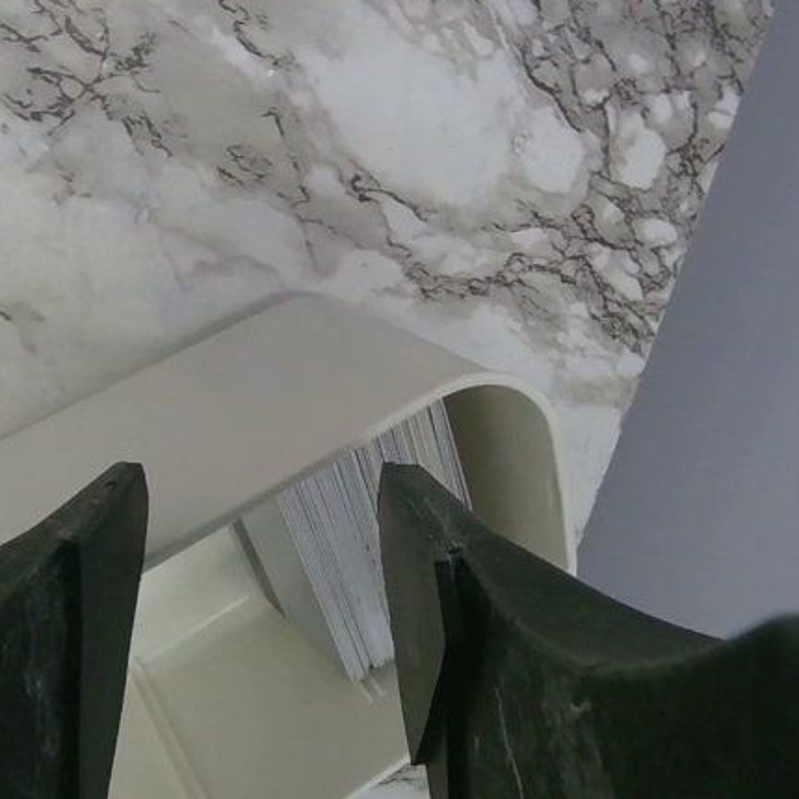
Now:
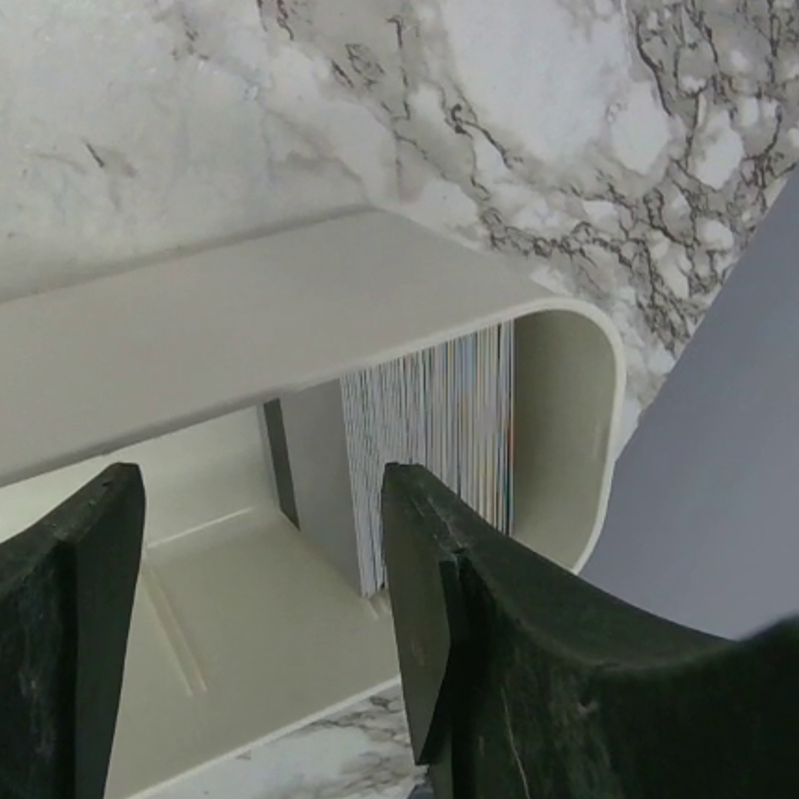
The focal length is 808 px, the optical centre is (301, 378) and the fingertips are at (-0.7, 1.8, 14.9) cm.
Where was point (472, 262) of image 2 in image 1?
[395, 340]
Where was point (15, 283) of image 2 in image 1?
out of view
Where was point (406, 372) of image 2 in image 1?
[343, 474]
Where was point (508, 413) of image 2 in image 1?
[459, 483]
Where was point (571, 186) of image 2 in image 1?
[493, 223]
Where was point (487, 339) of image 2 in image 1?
[419, 424]
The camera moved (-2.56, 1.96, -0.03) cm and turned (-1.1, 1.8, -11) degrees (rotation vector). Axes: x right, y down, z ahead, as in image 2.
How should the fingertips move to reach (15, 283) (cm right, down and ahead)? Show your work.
Match in image 1: out of view, so can't triangulate
Depth by eye ~ 20.1 cm
Right of the camera = (x - centre x) * depth / focal length = (15 - 301) * 20.1 / 808 = -7.1 cm
Down from the camera = (y - centre y) * depth / focal length = (283 - 378) * 20.1 / 808 = -2.4 cm
From the fingertips = (right, down, depth) - fingertips = (-7.1, -2.4, 20.1) - (-0.7, 1.8, 14.9) = (-6.4, -4.2, 5.2) cm
Is that point where the fingertips would close? no
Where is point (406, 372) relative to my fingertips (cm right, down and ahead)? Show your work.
Match in image 1: (343, 474)
Lens distortion: small
Corrected for the turn = (343, 474) rotated by (1.1, -1.8, 11) degrees = (300, 462)
Parallax in x = 300 - 406 = -106 px
Pixels from centre = 300 - 301 = -1 px
Depth = (focal length * move right - pixels from centre * move ahead) / parallax = (808 * (-2.56) - (-1) * (-0.03)) / (-106) = (-2068.48 - 0.03) / (-106) = -2068.51 / (-106) = 19.5 cm
Right of the camera = (x - centre x) * depth / focal length = (406 - 301) * 19.5 / 808 = 2.5 cm
Down from the camera = (y - centre y) * depth / focal length = (372 - 378) * 19.5 / 808 = -0.1 cm
From the fingertips = (right, down, depth) - fingertips = (2.5, -0.1, 19.5) - (-0.7, 1.8, 14.9) = (3.2, -1.9, 4.6) cm
Is that point where the fingertips would close? no
